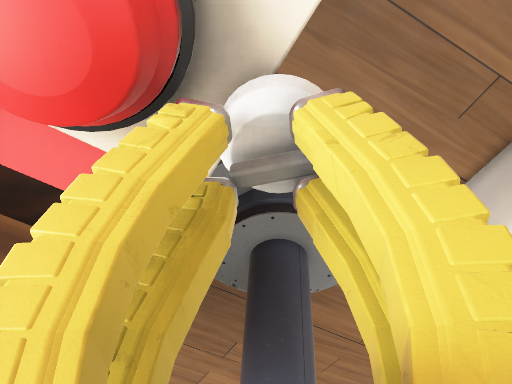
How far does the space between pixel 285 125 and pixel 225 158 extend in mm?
29

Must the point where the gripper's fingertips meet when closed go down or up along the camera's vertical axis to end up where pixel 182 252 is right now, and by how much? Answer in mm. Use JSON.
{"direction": "down", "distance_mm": 28}

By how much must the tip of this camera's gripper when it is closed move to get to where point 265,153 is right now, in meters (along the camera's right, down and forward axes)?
(0.001, -0.004, 0.013)

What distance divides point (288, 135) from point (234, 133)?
19 millimetres

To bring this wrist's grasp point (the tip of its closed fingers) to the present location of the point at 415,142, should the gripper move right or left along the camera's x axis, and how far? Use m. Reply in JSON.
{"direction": "right", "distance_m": 0.036}

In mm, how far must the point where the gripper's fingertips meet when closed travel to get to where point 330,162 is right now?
39

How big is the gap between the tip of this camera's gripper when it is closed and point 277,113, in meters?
0.018

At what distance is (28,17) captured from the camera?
12.8 centimetres

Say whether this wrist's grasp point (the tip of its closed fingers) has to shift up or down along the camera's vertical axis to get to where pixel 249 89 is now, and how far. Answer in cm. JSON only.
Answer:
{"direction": "up", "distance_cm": 2.7}

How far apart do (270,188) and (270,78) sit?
4.2cm

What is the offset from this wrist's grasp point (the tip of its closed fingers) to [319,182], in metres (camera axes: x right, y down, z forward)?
(0.019, 0.007, 0.001)

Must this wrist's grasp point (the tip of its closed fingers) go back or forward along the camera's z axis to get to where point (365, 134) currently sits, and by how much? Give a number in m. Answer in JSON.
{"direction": "back", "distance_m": 0.035}

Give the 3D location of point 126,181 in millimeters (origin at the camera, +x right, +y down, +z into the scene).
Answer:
(-31, -3, 105)

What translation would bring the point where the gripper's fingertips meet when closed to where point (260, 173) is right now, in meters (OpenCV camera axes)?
(-0.001, 0.004, 0.006)

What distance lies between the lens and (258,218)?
102.5 centimetres

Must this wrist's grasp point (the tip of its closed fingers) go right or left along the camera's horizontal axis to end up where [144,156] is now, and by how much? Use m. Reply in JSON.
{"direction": "left", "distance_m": 0.032}

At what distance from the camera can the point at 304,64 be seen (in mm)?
932

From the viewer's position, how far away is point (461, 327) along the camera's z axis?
0.067m

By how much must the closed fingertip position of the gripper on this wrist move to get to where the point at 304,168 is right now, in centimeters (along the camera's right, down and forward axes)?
(1.4, 0.2, 0.4)

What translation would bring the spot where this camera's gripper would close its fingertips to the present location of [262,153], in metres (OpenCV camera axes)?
(0.000, -0.004, 0.013)
